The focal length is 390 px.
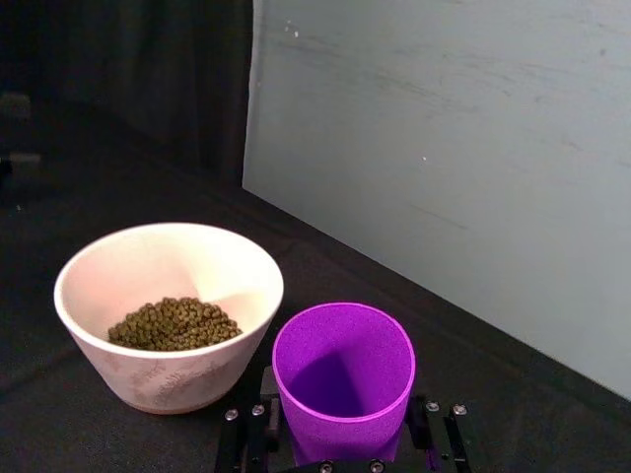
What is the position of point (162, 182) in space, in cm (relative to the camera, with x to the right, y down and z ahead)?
(-20.6, -7.3, 52.2)

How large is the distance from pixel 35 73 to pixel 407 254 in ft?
2.534

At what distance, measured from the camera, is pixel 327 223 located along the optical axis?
2.821 ft

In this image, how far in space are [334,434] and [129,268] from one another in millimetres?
217

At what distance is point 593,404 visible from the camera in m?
0.318

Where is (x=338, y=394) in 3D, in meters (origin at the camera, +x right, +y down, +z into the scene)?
(0.010, 0.069, 0.170)

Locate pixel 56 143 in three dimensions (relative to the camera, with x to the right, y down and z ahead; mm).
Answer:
(-385, -140, 574)

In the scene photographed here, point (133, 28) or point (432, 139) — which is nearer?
point (432, 139)

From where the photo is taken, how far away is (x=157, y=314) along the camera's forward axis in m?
0.291

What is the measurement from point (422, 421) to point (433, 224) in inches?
23.89

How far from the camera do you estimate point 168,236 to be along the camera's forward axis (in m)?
0.294

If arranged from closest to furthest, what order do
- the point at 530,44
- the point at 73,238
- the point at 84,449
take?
the point at 84,449 → the point at 73,238 → the point at 530,44

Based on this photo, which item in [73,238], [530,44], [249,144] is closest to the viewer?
[73,238]

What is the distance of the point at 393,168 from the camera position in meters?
0.723

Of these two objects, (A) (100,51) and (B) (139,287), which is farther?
(A) (100,51)

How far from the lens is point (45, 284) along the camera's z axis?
33.5 cm

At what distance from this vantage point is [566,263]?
23.64 inches

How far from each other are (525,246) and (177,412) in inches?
23.05

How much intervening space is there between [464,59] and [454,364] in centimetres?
47.7

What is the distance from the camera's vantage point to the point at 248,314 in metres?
0.289

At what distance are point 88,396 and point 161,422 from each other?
53mm

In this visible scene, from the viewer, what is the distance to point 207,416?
0.839 ft

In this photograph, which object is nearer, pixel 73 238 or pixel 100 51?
pixel 73 238
